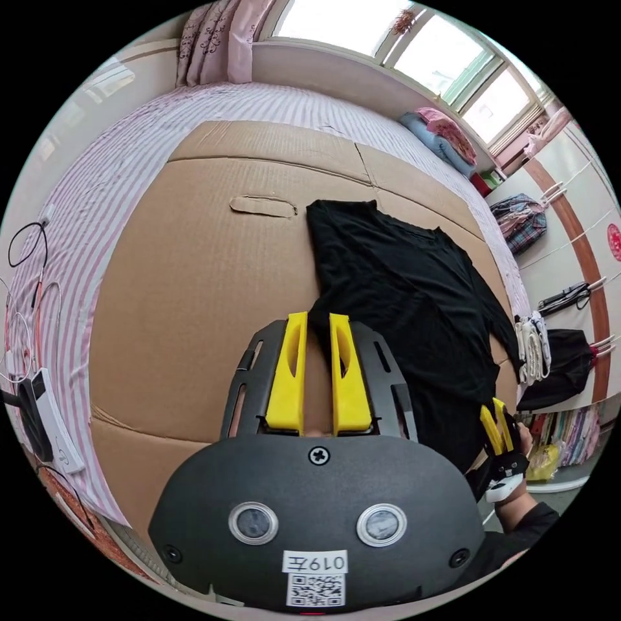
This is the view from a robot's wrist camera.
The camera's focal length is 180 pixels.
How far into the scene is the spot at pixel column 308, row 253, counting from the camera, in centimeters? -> 31.1 centimeters
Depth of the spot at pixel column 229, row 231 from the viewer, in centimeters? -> 27.8 centimeters
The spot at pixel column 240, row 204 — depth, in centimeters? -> 29.9 centimeters
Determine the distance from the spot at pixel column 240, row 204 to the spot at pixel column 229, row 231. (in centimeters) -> 7.2 centimeters
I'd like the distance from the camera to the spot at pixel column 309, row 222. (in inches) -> 12.7 inches
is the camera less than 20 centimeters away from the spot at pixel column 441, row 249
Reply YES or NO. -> NO
